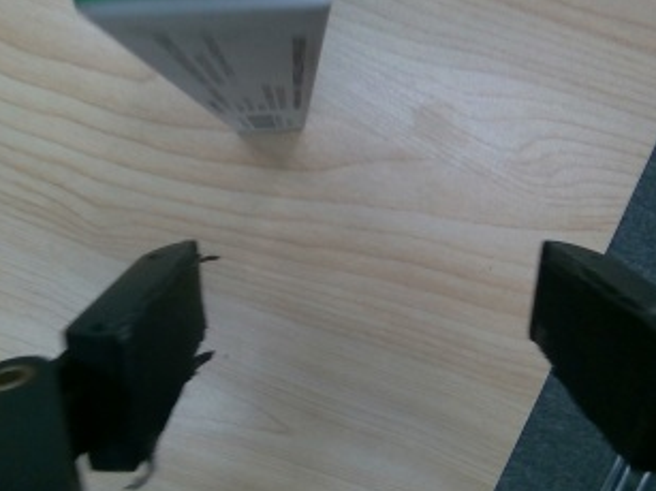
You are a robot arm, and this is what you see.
Input: Work out how much farther the point at (494, 9) lies from the camera than the green-and-white cardboard box at (221, 50) does. A rough figure will do.
Output: about 118 millimetres
Input: the depth at the point at (447, 30)? A rough figure will do.
Output: about 186 millimetres
Input: Depth to the point at (92, 366), please. A rough figure will do.
Output: about 65 millimetres
